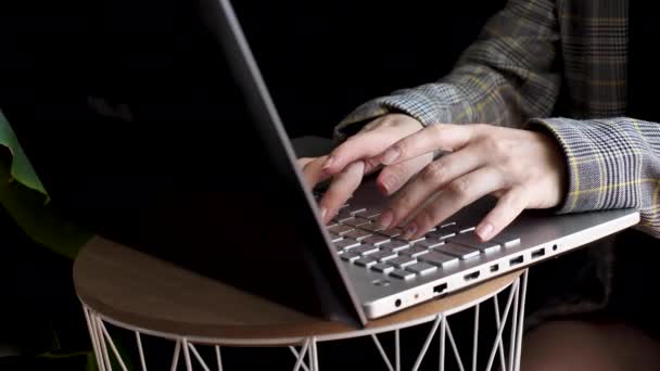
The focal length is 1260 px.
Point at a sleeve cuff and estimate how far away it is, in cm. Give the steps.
Position in the image: (593, 163)
Edge pixels: (567, 118), (619, 207)
Size in pixels = sqrt((619 - 567)^2 + (207 - 118)^2) = 103 px
Physical size ≈ 10.3 cm
Distance from the camera = focal length * physical size / size in pixels = 1260 * 10.3 / 103 = 126.0 cm
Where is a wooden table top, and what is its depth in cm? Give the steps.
Position in the image: (217, 303)
Edge pixels: (77, 290), (510, 283)
Size in pixels = sqrt((510 - 77)^2 + (290 - 283)^2) = 433 px
Physical size ≈ 39.7 cm
Distance from the camera = focal length * physical size / size in pixels = 1260 * 39.7 / 433 = 115.5 cm
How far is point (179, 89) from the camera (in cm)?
98.3
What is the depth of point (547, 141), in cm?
128.6
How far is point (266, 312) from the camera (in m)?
1.11
